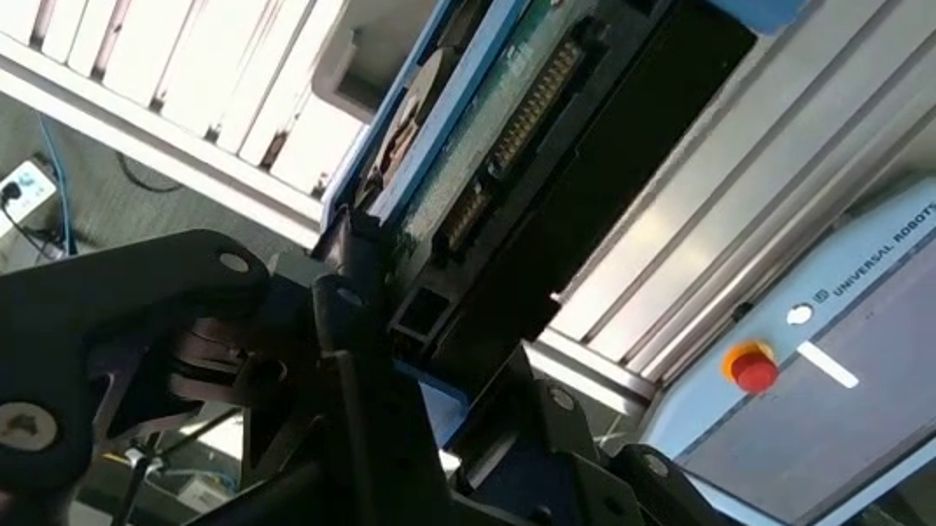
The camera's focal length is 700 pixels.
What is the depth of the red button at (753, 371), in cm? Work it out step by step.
Real size: about 3.1 cm
Edge pixels: (738, 356), (769, 387)
Apparent size = sqrt((769 - 738)^2 + (387 - 356)^2) = 44 px
Depth = focal length * real size / apparent size = 700 * 3.1 / 44 = 49.3 cm
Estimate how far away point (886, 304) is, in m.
0.490
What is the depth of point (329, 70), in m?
0.433
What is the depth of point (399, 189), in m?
0.153
